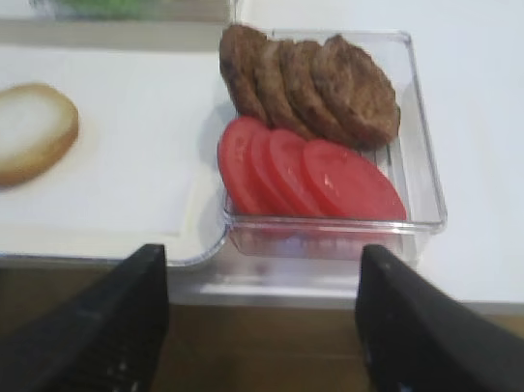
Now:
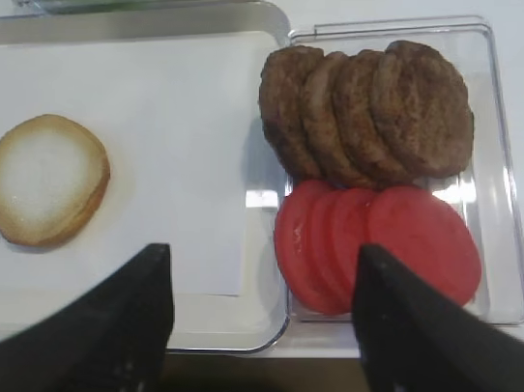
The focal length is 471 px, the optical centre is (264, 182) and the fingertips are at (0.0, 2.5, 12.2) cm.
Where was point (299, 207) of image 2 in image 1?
[243, 130]
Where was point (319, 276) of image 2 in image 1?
[258, 184]
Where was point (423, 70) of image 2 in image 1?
[357, 63]
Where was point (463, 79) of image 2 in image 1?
[391, 83]
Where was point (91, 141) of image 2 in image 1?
[67, 103]
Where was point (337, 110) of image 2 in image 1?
[283, 66]
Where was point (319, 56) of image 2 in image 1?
[273, 40]
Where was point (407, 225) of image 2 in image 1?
[342, 169]
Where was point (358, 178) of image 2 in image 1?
[298, 123]
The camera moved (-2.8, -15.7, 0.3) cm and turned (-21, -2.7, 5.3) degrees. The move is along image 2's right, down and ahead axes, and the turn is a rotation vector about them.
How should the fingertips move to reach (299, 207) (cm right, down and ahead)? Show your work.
Same point in image 1: (243, 130)
Lens distortion: small
With the camera's turn undone = (243, 130) rotated by (21, 2.7, -5.3) degrees = (250, -59)
Disparity in y = -59 − 207 = -266 px
Pixels from centre = -59 − 182 = -241 px
Depth = (focal length × move down − pixels from centre × move ahead) ÷ disparity = (471 × (-15.7) − (-241) × 0.3) ÷ (-266) = (-7394.7 − (-72.3)) ÷ (-266) = -7322.4 ÷ (-266) = 27.5 cm
Right of the camera = (x − centre x) × depth ÷ focal length = (299 − 264) × 27.5 ÷ 471 = 2.0 cm
Down from the camera = (y − centre y) × depth ÷ focal length = (207 − 182) × 27.5 ÷ 471 = 1.5 cm
Offset = (right, down, depth) − fingertips = (2.0, 1.5, 27.5) − (0.0, 2.5, 12.2) = (2.0, -1.0, 15.3) cm
Would the fingertips close on that exact spot? no
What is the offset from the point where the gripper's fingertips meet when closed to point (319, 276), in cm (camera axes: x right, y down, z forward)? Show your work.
Same point in image 1: (258, 184)
Lens distortion: small
With the camera's turn undone = (258, 184) rotated by (21, 2.7, -5.3) degrees = (273, 3)
Disparity in y = 3 − 276 = -273 px
Pixels from centre = 3 − 182 = -179 px
Depth = (focal length × move down − pixels from centre × move ahead) ÷ disparity = (471 × (-15.7) − (-179) × 0.3) ÷ (-273) = (-7394.7 − (-53.7)) ÷ (-273) = -7341 ÷ (-273) = 26.9 cm
Right of the camera = (x − centre x) × depth ÷ focal length = (319 − 264) × 26.9 ÷ 471 = 3.1 cm
Down from the camera = (y − centre y) × depth ÷ focal length = (276 − 182) × 26.9 ÷ 471 = 5.4 cm
Offset = (right, down, depth) − fingertips = (3.1, 5.4, 26.9) − (0.0, 2.5, 12.2) = (3.1, 2.9, 14.7) cm
Would the fingertips close on that exact spot? no
